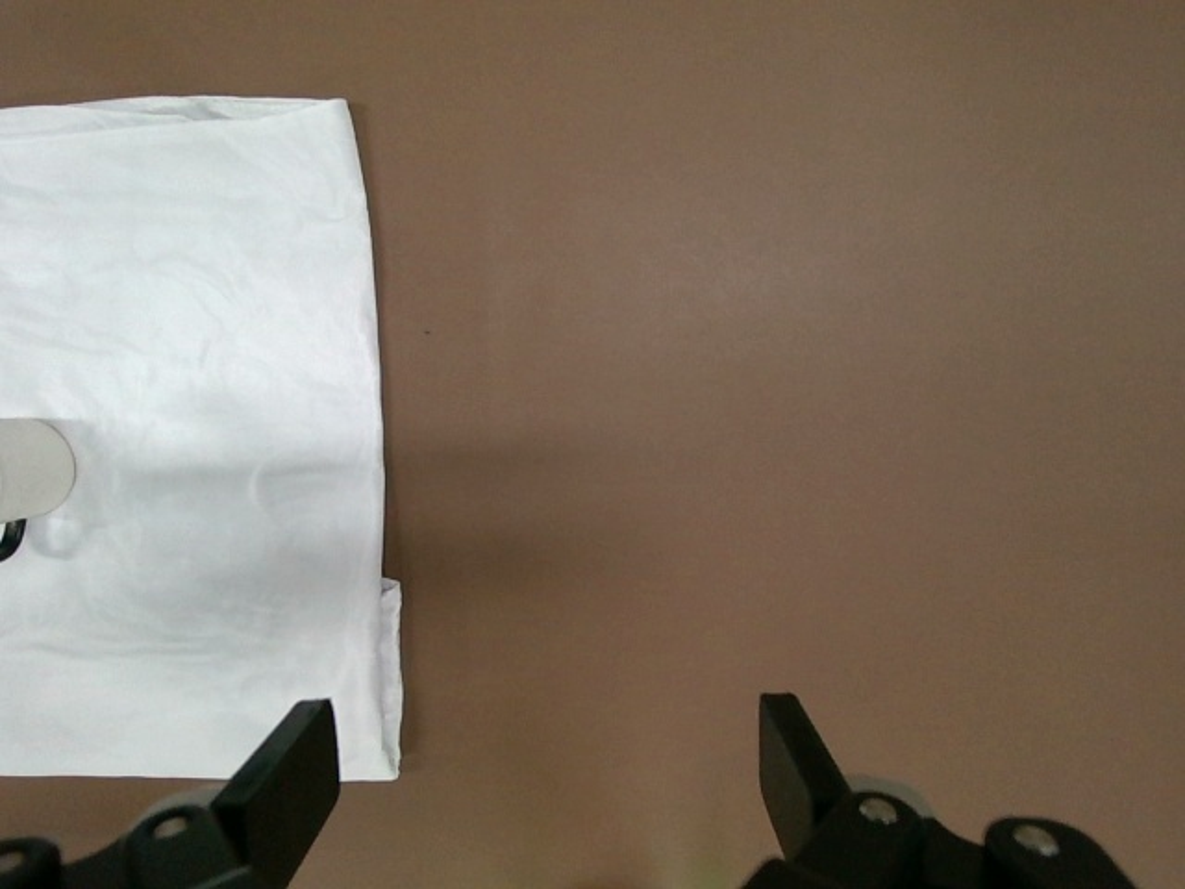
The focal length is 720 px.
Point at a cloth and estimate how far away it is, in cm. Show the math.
Pixel: (191, 332)
Edge pixels: (200, 99), (200, 776)
Span in the image = 776 − 99 = 677 px
Physical span ≈ 59.9 cm
Distance = focal length × physical span ÷ span in the image = 720 × 59.9 ÷ 677 = 63.7 cm
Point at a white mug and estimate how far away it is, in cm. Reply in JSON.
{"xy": [34, 452], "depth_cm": 58.0}
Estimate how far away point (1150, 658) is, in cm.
63.5
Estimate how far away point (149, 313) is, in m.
0.61
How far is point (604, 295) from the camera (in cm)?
61.0
